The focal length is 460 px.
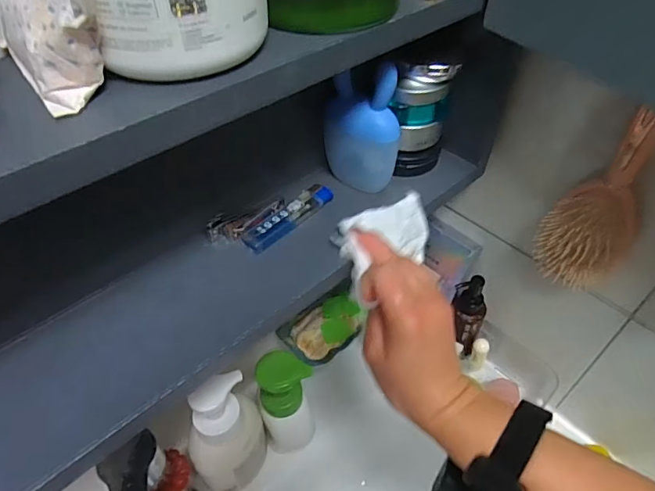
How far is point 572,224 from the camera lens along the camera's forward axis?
39.5 centimetres

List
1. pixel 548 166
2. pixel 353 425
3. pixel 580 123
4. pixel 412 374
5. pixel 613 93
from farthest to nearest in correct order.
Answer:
pixel 353 425
pixel 548 166
pixel 580 123
pixel 613 93
pixel 412 374

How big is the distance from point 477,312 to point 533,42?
30.5cm

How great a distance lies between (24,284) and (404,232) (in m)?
0.27

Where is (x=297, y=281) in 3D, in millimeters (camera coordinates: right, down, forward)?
(-23, 29, 364)

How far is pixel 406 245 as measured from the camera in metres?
0.38

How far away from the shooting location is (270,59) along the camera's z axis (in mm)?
232

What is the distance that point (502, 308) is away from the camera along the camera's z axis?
60.4cm

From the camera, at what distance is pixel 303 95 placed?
388 millimetres

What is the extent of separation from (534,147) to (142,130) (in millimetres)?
376

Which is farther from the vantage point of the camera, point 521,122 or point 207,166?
point 521,122

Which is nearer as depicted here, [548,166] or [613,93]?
[613,93]

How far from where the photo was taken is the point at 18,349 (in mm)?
292

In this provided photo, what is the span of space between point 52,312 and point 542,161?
1.421ft

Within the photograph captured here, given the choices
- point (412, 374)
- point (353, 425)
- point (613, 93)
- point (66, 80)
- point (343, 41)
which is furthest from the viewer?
point (353, 425)

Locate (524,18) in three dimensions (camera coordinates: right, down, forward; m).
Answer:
(0.171, -0.197, 0.392)

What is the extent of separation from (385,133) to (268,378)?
0.27m

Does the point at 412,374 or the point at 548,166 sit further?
the point at 548,166

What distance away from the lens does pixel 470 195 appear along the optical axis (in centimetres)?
52.0

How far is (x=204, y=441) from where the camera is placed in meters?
0.47

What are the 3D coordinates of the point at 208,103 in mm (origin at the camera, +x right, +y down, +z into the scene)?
(-54, -65, 213)

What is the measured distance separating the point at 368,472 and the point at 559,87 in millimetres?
522

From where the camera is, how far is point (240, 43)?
0.705 feet
